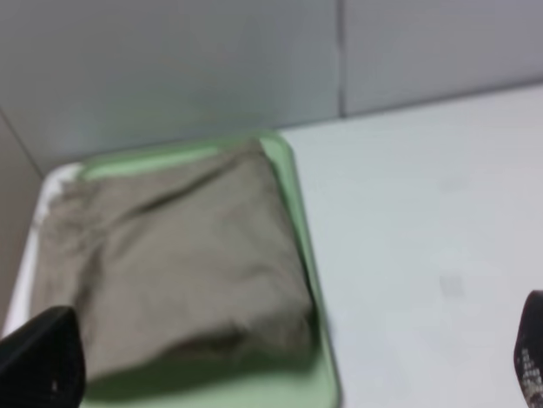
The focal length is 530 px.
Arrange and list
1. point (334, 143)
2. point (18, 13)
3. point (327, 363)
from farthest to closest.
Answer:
point (334, 143)
point (18, 13)
point (327, 363)

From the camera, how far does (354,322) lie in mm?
451

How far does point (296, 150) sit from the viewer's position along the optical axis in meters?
0.613

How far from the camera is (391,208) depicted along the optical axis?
53.2 cm

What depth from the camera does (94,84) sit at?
575mm

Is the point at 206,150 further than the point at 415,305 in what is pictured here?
Yes

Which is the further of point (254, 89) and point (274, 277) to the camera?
point (254, 89)

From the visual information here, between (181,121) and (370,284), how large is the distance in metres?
0.301

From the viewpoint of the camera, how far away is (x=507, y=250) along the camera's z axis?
482 mm

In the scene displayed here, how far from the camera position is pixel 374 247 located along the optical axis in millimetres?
501

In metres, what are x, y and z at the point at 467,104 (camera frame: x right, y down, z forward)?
(0.231, -0.117, 0.628)

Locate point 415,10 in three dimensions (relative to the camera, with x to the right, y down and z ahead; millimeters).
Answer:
(149, -200, 553)

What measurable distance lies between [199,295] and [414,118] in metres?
0.333

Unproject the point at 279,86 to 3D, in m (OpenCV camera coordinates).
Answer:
(0.009, -0.134, 0.605)

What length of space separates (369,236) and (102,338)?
0.259 m

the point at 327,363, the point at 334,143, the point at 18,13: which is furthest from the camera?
the point at 334,143

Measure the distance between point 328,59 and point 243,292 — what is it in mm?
283

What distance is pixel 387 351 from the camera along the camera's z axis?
0.430m

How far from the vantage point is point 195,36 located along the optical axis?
546 millimetres

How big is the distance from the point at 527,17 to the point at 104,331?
533 mm

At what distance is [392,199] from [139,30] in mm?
306

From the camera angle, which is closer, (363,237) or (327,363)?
(327,363)

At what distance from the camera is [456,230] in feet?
1.650
